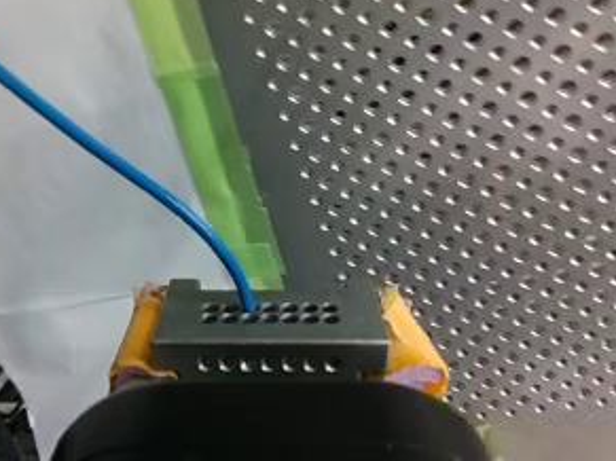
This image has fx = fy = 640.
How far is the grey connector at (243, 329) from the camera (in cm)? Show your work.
True size ≈ 4.1 cm
Opposite edges: (155, 329), (386, 329)
Apparent size = 386 - 155 = 231 px
Distance = focal length * true size / apparent size = 640 * 4.1 / 231 = 11.4 cm
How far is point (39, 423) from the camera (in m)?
0.618
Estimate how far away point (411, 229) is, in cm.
40.4
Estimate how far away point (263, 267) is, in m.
0.443
